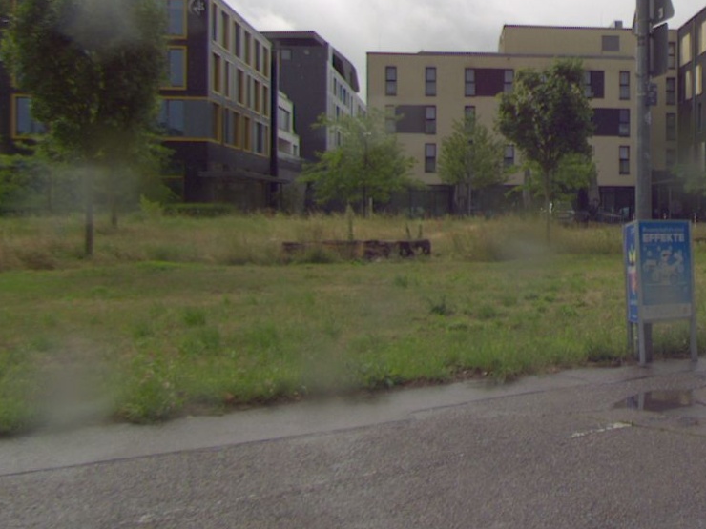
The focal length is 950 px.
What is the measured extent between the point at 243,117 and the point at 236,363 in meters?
74.6

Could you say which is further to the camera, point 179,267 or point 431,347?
point 179,267

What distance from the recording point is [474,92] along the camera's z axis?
250 feet

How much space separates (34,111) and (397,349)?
48.9 feet

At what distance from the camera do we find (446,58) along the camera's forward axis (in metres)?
76.0

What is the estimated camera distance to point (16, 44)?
1990 centimetres

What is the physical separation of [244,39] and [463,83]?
742 inches

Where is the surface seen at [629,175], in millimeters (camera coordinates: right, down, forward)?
(22516, -6947, 74927)

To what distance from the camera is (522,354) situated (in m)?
8.25

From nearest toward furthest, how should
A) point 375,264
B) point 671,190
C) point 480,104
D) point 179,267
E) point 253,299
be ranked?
point 253,299 < point 179,267 < point 375,264 < point 671,190 < point 480,104

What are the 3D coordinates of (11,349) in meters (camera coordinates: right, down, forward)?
(-2.99, 0.71, 9.44)

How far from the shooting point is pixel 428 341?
920 cm

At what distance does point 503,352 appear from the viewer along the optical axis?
8473mm

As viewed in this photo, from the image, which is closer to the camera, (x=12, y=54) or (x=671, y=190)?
(x=12, y=54)

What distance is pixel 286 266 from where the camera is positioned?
2068 cm

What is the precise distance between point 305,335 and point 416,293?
4421mm

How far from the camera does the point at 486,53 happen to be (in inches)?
3048

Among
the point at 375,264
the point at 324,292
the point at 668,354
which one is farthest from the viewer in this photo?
the point at 375,264

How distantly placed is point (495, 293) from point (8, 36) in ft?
38.1

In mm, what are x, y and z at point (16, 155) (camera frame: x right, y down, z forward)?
(-14799, -4828, 46810)

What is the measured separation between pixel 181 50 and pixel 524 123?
46429 mm

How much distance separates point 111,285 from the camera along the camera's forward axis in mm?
16350

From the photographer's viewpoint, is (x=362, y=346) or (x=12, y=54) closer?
(x=362, y=346)
